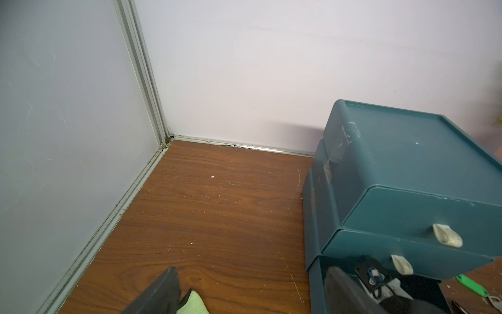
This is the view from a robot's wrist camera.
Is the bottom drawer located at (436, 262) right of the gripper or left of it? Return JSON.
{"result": "right"}
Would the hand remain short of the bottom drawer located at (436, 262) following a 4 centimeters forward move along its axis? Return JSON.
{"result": true}
